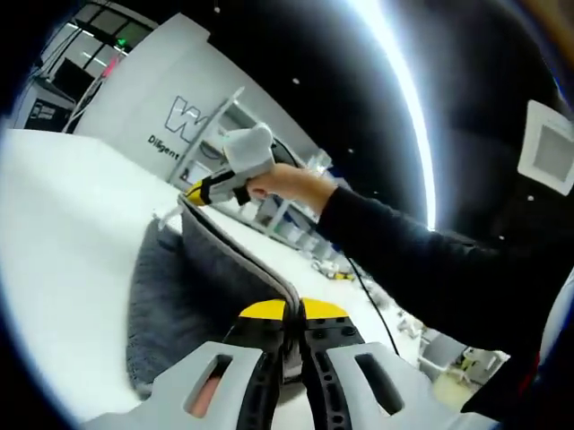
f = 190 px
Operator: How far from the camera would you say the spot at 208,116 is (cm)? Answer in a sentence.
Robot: Looking through the camera, the spot at 208,116 is about 216.9 centimetres away.
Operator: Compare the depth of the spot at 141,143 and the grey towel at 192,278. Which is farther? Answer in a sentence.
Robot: Between the spot at 141,143 and the grey towel at 192,278, the greater distance from the camera belongs to the spot at 141,143.
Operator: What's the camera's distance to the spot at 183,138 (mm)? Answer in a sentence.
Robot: The distance from the camera to the spot at 183,138 is 2074 millimetres.
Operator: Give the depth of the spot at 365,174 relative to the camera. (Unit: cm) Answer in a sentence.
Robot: The spot at 365,174 appears at a camera distance of 386.7 centimetres.
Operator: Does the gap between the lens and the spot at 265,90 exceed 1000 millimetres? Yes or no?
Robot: Yes
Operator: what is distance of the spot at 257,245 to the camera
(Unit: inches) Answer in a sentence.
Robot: Measured from the camera, the spot at 257,245 is 33.3 inches away.
